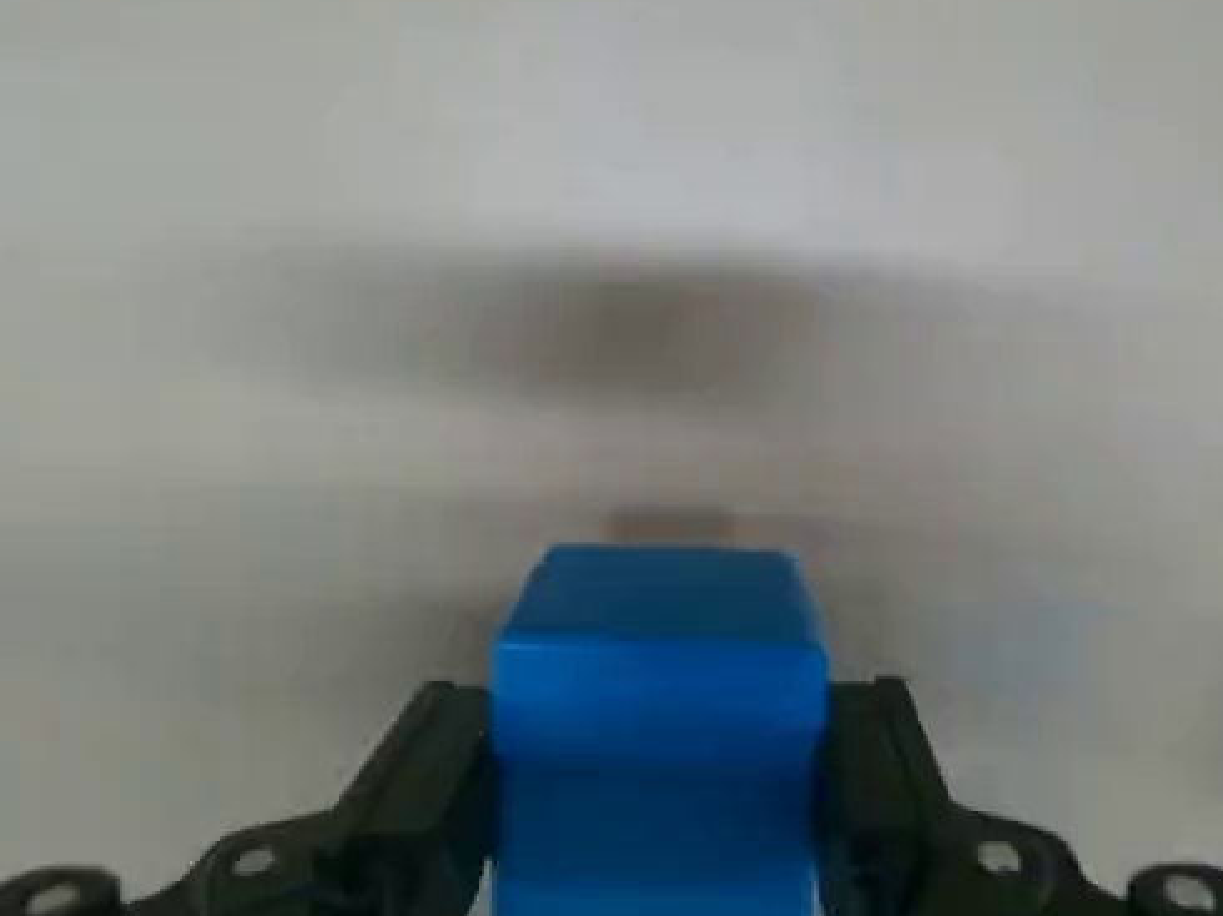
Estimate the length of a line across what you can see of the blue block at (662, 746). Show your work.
True size ≈ 4.1 cm
Opposite edges: (494, 742), (814, 750)
Size in pixels = sqrt((814 - 494)^2 + (750 - 742)^2) = 320 px
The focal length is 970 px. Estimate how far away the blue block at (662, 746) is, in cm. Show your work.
Distance from the camera = focal length * true size / size in pixels = 970 * 4.1 / 320 = 12.4 cm
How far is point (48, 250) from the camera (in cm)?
21.4
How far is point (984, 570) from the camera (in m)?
0.24
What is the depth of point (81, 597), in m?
0.23
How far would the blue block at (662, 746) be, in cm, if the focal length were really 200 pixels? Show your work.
Distance from the camera = focal length * true size / size in pixels = 200 * 4.1 / 320 = 2.6 cm
